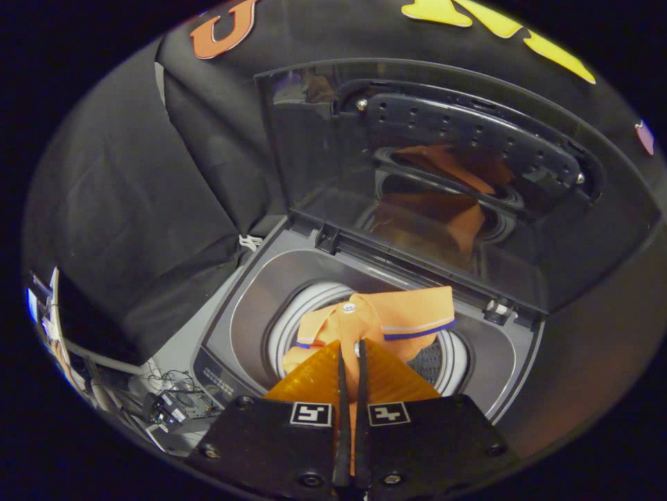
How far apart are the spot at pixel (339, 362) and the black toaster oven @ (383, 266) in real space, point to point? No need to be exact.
I can't answer that: there isn't a black toaster oven in the photo.
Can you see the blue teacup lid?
No
